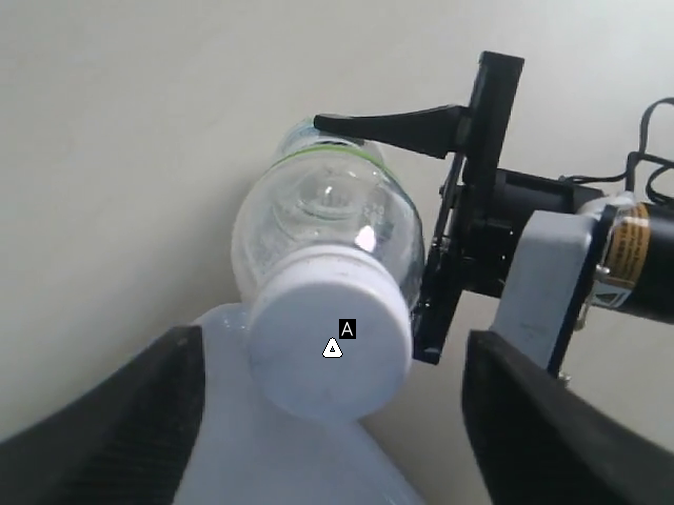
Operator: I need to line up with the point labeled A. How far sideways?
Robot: Probably 0.002 metres left.
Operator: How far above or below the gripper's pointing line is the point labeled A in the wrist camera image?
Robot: I'd say 0.007 metres up.
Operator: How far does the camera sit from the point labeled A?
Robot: The camera is 0.115 metres from the point labeled A.
